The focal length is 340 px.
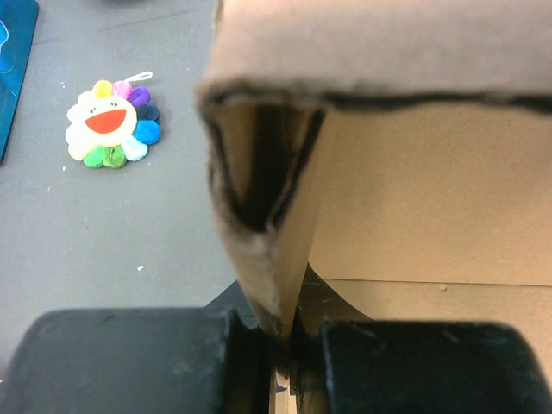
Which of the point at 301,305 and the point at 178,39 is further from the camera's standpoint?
the point at 178,39

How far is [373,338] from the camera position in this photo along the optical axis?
0.106ft

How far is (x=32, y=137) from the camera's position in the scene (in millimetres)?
268

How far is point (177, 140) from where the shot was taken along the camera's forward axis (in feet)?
0.84

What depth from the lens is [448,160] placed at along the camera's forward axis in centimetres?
10.9

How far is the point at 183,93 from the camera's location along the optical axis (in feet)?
0.90

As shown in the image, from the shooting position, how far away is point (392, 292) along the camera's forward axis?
0.661ft

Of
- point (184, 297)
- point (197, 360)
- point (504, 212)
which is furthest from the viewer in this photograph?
point (184, 297)

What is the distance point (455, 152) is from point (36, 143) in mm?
298

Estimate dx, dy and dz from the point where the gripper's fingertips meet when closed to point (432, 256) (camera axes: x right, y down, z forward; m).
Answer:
(0.077, 0.006, 0.023)

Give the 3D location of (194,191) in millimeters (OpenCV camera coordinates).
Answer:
(-61, -12, 238)

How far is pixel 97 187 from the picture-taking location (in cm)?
24.5

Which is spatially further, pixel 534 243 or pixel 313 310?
pixel 534 243

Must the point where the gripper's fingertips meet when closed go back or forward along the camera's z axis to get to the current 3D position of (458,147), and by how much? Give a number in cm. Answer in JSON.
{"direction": "back", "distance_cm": 4.6}

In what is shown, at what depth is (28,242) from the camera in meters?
0.23

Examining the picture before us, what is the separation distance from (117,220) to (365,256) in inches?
6.66

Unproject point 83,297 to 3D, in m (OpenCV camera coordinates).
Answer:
(-0.127, 0.058, 0.215)

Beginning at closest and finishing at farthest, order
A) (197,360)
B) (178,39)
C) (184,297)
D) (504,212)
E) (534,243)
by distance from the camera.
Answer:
(197,360)
(504,212)
(534,243)
(184,297)
(178,39)

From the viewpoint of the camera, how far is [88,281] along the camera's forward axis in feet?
0.72

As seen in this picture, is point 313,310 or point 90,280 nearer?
point 313,310

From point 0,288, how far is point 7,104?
5.99 inches

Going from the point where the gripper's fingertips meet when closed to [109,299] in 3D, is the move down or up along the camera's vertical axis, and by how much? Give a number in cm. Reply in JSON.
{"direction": "down", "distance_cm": 4.0}

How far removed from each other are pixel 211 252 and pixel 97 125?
128 millimetres

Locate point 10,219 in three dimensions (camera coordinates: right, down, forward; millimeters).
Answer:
(-195, 9, 241)

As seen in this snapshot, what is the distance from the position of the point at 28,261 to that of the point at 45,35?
22.2cm

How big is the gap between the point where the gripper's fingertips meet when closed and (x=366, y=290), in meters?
0.08

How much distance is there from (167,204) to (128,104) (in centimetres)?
8.4
